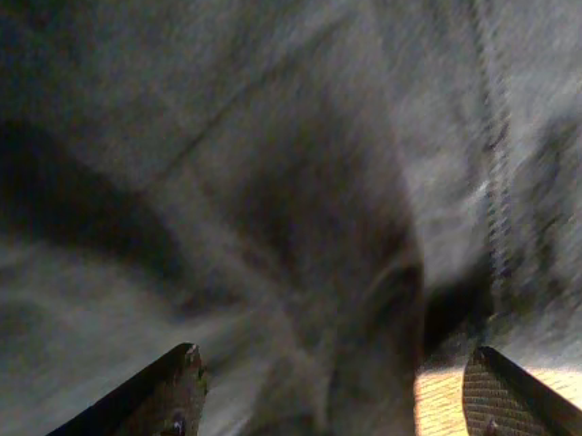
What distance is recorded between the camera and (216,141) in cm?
10.5

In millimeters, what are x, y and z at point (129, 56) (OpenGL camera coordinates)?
(-35, 36, -100)

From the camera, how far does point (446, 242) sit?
0.330ft

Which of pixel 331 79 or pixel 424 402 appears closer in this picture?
pixel 331 79

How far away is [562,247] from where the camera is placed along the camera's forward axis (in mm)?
98

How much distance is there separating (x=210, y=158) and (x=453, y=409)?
9.6cm

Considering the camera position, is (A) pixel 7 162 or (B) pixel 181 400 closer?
(B) pixel 181 400

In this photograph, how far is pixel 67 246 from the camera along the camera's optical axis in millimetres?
124

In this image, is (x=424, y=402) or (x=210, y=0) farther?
(x=424, y=402)

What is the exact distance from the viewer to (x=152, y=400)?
0.076 metres

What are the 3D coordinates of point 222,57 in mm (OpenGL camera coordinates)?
(-15, 35, -96)

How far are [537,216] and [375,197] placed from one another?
37 millimetres

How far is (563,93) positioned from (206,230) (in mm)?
88

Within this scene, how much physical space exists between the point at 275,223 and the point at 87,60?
0.185 feet

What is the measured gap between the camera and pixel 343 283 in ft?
0.367

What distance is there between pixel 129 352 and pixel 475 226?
0.342 ft

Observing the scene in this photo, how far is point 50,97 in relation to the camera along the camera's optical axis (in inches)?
4.28

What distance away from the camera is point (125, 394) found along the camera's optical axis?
2.85 inches

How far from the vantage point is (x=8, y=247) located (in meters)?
0.126

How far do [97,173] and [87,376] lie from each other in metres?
0.069

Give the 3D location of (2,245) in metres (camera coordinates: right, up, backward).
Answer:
(-0.077, -0.007, -0.126)
